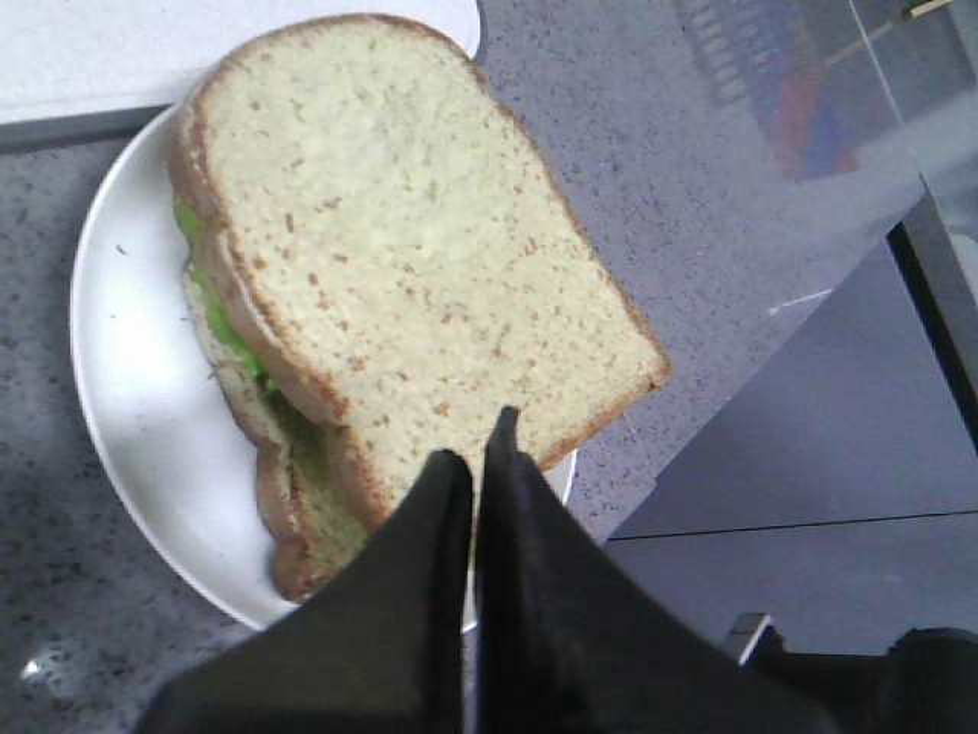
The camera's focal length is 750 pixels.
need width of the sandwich approx. 0.117 meters
